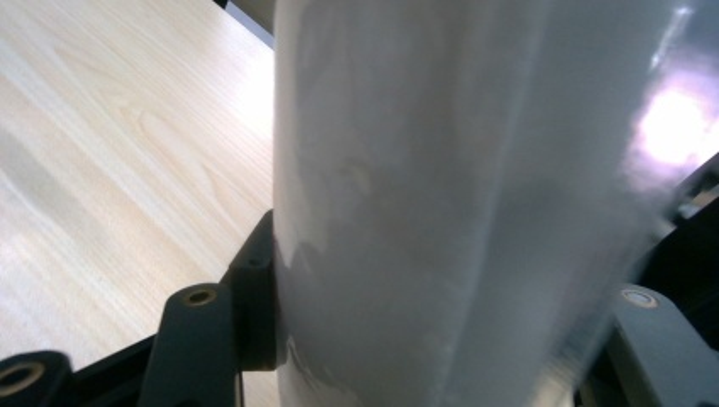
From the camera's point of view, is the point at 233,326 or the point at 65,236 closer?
the point at 233,326

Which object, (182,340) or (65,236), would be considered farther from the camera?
(65,236)

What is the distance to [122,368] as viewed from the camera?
6.5 centimetres

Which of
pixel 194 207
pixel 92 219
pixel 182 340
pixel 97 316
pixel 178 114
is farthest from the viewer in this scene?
pixel 178 114

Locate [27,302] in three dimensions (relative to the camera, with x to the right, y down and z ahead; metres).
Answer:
(-0.142, 0.043, 0.157)

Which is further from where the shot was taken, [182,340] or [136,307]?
[136,307]

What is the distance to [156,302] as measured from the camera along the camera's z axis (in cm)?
18.8

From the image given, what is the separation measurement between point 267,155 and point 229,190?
0.077m

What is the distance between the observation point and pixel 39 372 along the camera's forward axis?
55 millimetres

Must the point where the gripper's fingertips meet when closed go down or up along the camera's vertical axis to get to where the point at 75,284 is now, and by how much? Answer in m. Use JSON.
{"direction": "down", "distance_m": 0.032}

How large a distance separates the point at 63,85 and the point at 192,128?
9.0cm

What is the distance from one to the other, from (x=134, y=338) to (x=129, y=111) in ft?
0.639

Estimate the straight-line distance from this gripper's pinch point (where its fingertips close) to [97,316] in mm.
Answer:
147

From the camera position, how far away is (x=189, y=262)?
0.711ft

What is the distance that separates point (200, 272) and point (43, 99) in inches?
6.61

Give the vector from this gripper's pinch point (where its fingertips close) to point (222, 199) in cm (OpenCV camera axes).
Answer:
(-10.9, -0.9, 16.0)

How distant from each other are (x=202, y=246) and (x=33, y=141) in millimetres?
117

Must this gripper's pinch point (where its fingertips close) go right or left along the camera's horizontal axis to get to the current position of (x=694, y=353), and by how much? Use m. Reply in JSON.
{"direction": "right", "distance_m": 0.043}

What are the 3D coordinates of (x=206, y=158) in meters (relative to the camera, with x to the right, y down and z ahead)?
(-0.123, -0.036, 0.296)

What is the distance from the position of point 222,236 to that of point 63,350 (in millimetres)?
106

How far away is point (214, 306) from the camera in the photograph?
0.068 meters

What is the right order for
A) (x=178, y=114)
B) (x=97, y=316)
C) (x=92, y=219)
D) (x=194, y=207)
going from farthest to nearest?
1. (x=178, y=114)
2. (x=194, y=207)
3. (x=92, y=219)
4. (x=97, y=316)

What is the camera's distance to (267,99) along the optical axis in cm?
44.0

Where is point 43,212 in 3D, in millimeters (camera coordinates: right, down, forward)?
(-164, 5, 190)

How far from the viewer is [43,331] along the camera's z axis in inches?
6.00

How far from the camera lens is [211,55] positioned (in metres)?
0.447

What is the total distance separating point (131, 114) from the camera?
0.286m
